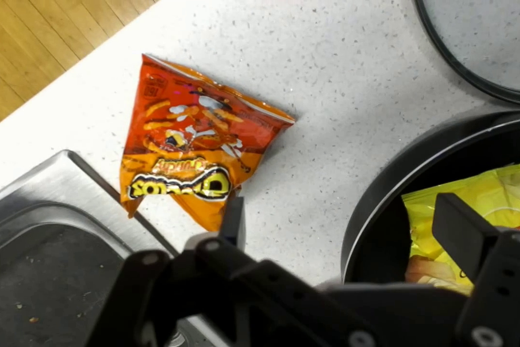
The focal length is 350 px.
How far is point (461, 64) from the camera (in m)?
0.267
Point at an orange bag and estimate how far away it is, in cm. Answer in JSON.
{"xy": [199, 149], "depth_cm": 23.3}
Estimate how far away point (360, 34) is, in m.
0.264
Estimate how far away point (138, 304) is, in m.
0.087
